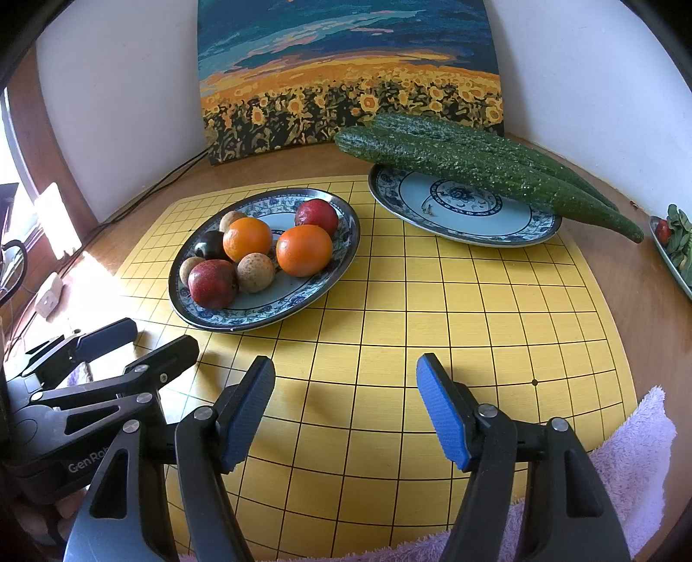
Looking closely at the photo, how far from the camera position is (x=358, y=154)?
0.222 metres

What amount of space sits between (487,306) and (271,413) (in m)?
0.132

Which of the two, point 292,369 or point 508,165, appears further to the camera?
point 508,165

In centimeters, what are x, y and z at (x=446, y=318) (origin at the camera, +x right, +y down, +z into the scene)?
(5.5, 1.6, 14.0)

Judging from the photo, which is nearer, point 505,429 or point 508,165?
point 505,429

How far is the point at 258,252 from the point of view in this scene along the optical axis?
0.167 meters

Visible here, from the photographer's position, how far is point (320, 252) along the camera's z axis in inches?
5.92

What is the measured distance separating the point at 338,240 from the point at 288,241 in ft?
0.147

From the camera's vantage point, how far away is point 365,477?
0.307 ft

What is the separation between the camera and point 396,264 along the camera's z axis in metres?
0.171

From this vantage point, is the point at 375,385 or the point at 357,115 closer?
the point at 375,385

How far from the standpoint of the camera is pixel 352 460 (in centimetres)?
10.0

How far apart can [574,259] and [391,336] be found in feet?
0.548

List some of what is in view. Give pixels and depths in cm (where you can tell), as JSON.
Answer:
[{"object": "dark red fruit", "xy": [317, 217], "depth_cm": 16.6}, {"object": "purple towel", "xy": [627, 454]}, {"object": "blue patterned plate", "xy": [337, 268], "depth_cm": 15.5}, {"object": "red apple", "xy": [213, 283], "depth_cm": 14.0}, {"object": "sunflower painting", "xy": [350, 78], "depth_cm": 29.9}]

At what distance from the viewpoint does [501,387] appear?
0.110m

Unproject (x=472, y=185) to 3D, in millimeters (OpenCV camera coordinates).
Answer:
(100, -84, 183)

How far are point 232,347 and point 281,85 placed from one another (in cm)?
38.2

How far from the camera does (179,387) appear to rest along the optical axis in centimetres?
12.8
